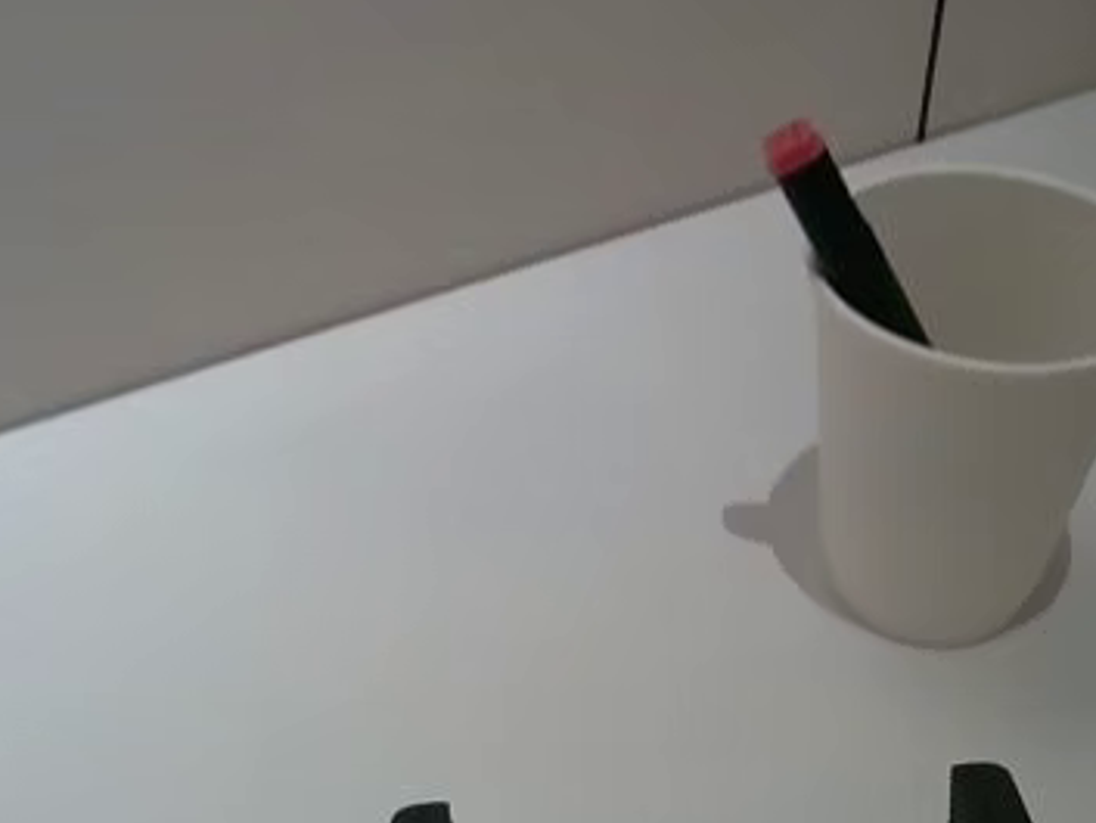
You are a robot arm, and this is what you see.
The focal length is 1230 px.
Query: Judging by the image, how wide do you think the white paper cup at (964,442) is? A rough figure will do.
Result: Probably around 7 centimeters.
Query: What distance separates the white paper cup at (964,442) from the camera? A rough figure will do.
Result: It's about 28 centimeters away.
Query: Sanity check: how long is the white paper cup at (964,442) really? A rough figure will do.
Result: Roughly 12 centimeters at its longest.
